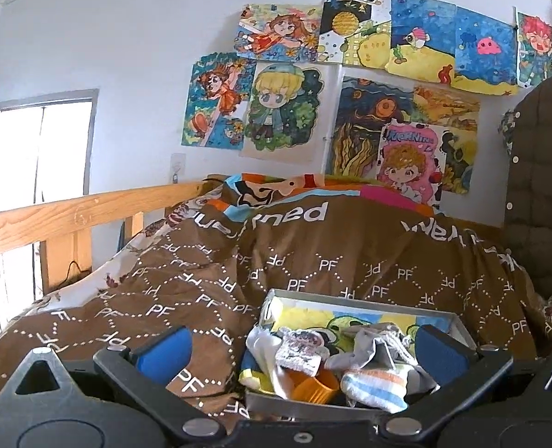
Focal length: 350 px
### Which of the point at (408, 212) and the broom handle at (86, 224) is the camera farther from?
not in the image

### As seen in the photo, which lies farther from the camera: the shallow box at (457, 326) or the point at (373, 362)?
the shallow box at (457, 326)

